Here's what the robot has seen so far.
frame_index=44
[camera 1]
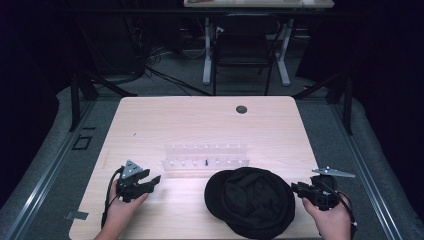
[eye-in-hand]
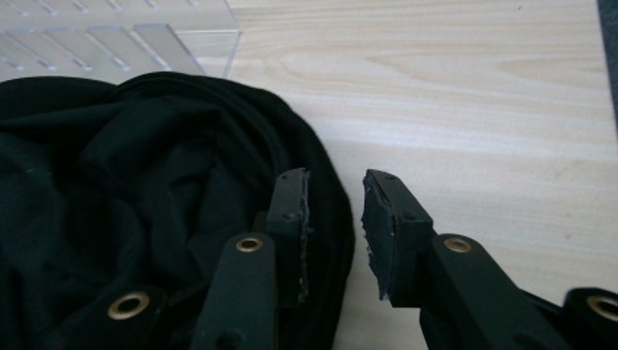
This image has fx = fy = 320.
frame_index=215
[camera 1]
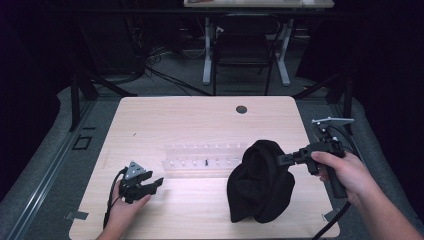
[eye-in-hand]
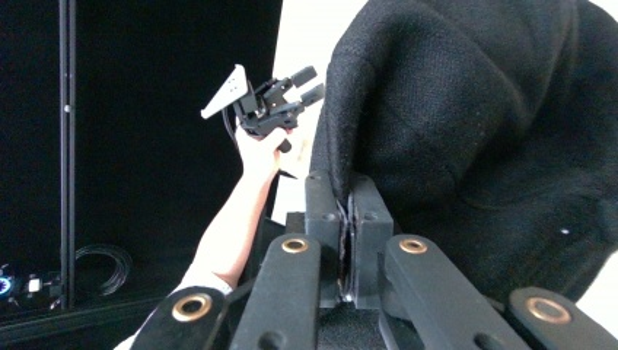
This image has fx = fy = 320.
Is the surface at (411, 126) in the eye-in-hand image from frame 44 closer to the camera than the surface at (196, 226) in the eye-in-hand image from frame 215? Yes
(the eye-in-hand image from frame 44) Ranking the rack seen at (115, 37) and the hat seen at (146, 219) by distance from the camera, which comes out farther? The rack
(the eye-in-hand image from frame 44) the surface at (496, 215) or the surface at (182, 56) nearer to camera The surface at (496, 215)
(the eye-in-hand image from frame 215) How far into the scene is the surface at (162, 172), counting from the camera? 1.236 m
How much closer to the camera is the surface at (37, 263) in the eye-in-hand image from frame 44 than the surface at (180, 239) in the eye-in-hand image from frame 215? 1.223 m
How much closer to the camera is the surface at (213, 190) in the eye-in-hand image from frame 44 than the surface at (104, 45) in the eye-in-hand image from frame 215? 0.830 m
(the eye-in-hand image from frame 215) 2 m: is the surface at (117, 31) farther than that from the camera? No
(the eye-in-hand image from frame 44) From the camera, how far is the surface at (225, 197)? 0.166 m
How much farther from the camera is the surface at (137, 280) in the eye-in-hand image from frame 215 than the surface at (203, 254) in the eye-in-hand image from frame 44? 1.209 m
